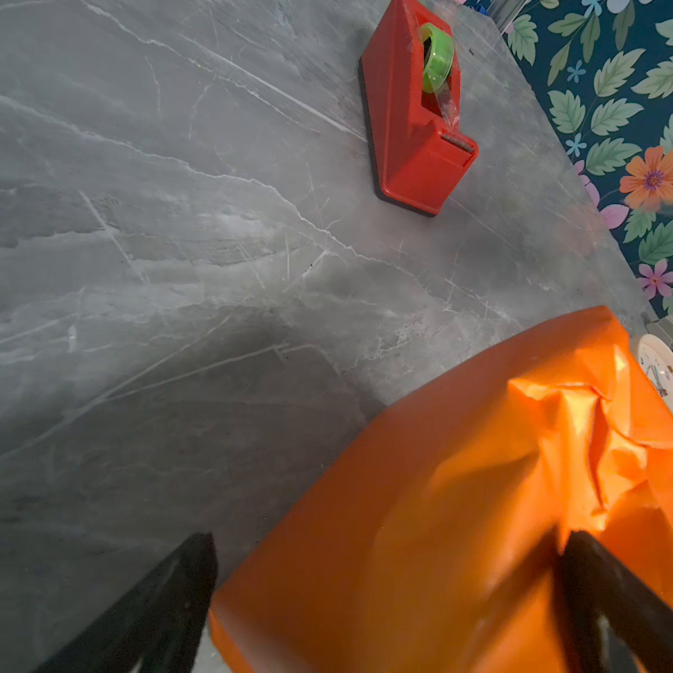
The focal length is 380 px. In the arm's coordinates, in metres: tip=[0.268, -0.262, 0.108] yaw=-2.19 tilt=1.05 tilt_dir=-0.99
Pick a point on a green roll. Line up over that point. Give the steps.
Green roll: pixel (437, 40)
Where the gripper would land: (388, 559)
Error right in the picture ≈ 0.061 m
Error up in the picture ≈ 0.328 m
Picture right, in the arm's axes = (cos(yaw), sin(yaw)) = (cos(-2.19), sin(-2.19)) = (-0.580, -0.814)
Picture up, in the arm's axes = (-sin(yaw), cos(yaw)) = (0.814, -0.580)
Move = error right × picture right + error up × picture up = 0.061 × (-0.580, -0.814) + 0.328 × (0.814, -0.580) = (0.232, -0.240) m
Target = tip + move = (0.268, -0.262) + (0.232, -0.240) = (0.500, -0.502) m
Distance to move = √(0.232² + (-0.240)²) = 0.334 m
Lined up before the move (within 0.02 m)? 0.334 ≥ 0.02, so no
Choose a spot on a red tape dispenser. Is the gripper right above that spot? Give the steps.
Red tape dispenser: pixel (410, 73)
Where the gripper would land: (388, 559)
Error right in the picture ≈ 0.047 m
Error up in the picture ≈ 0.301 m
Picture right, in the arm's axes = (cos(yaw), sin(yaw)) = (cos(-2.19), sin(-2.19)) = (-0.580, -0.814)
Picture up, in the arm's axes = (-sin(yaw), cos(yaw)) = (0.814, -0.580)
Move = error right × picture right + error up × picture up = 0.047 × (-0.580, -0.814) + 0.301 × (0.814, -0.580) = (0.218, -0.213) m
Target = tip + move = (0.268, -0.262) + (0.218, -0.213) = (0.486, -0.475) m
Distance to move = √(0.218² + (-0.213)²) = 0.305 m
Lined up (within 0.02 m)? 0.305 ≥ 0.02, so no
